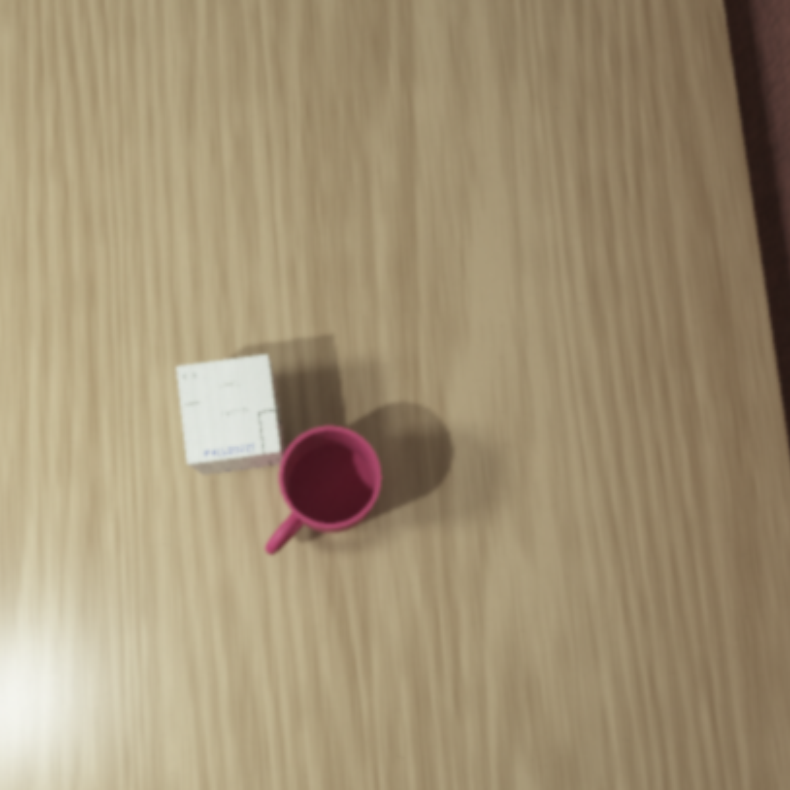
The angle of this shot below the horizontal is 78°.
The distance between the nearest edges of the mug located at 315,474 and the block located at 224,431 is 0.2 inches.
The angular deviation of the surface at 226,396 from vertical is 90°.
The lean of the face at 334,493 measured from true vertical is 90°.
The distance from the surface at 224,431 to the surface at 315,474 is 4.0 inches.
